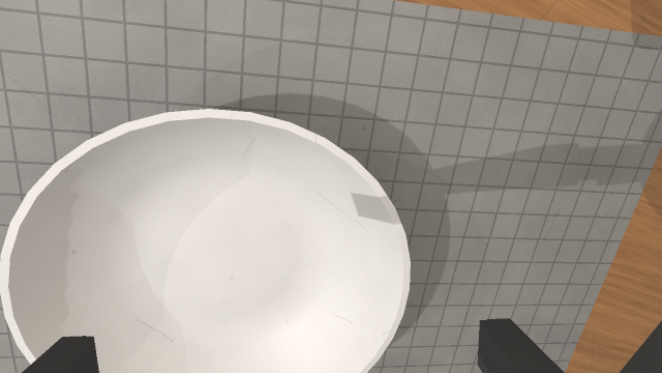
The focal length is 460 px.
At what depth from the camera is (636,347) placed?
11.61 inches

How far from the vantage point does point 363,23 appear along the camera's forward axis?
184 millimetres

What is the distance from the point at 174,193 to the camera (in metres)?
0.195

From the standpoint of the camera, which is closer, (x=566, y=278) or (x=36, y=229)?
(x=36, y=229)

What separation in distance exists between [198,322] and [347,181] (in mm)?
108

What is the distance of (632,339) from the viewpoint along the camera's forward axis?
0.291 meters

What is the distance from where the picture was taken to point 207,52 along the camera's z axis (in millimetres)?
178

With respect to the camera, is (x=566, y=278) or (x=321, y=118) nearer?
(x=321, y=118)

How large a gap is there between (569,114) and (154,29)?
7.36 inches

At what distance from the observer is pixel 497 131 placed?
213mm

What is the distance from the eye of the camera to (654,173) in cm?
24.0

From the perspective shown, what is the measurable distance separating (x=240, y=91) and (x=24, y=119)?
8.4 cm

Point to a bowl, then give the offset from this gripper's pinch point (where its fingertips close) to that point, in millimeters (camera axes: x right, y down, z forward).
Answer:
(208, 251), offset (-48, -4, 115)

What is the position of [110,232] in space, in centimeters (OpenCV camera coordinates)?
(-9.4, 2.0, 19.3)

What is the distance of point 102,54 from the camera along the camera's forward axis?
0.172 metres

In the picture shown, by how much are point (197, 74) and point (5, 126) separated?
76 millimetres

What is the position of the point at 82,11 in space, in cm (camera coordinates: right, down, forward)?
(-9.0, -6.3, 16.5)

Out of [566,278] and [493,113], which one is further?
[566,278]
